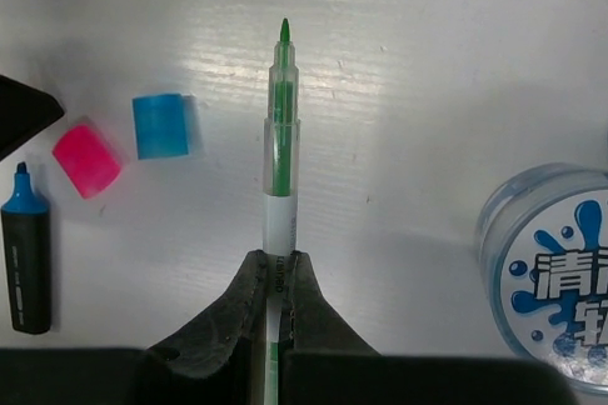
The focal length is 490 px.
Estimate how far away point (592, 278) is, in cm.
13.9
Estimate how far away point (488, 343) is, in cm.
21.8
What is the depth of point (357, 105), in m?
0.22
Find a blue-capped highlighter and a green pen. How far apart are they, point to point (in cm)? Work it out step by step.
Blue-capped highlighter: at (25, 213), depth ≈ 26.6 cm
Green pen: at (280, 163), depth ≈ 13.1 cm
Gap across the image ≈ 14.5 cm
Depth gap = 26.6 - 13.1 = 13.5 cm
Total distance = sqrt(gap across the image^2 + depth gap^2) = sqrt(14.5^2 + 13.5^2) = 19.8 cm
